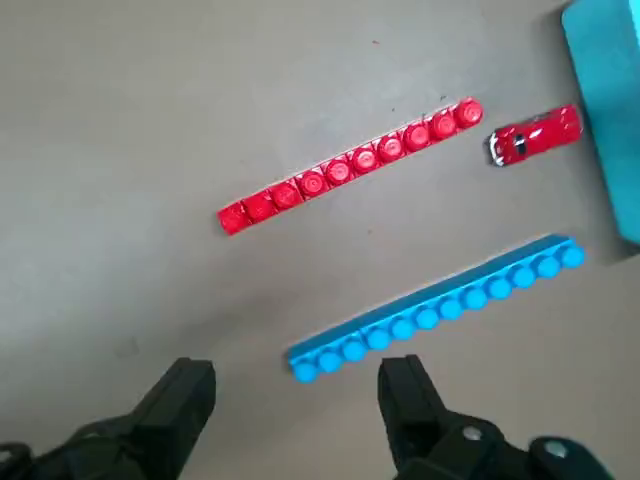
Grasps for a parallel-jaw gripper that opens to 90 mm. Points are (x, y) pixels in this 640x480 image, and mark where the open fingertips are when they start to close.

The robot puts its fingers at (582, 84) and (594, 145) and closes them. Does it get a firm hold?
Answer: No

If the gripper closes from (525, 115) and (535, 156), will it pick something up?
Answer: Yes

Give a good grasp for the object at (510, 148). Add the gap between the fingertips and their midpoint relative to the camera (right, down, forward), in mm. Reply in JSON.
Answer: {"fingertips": [[524, 111], [537, 160]], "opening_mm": 62, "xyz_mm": [252, -131, 465]}

